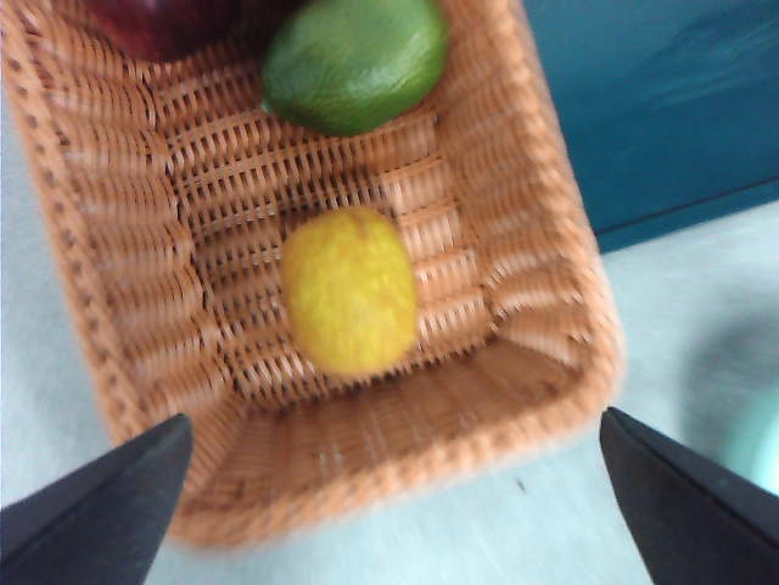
- Measure how far the yellow-brown fruit seen at <351, 291> is from the gripper's fingertips. (in cm) Reply in plain English.
- The yellow-brown fruit seen at <351, 291> is 10.7 centimetres away.
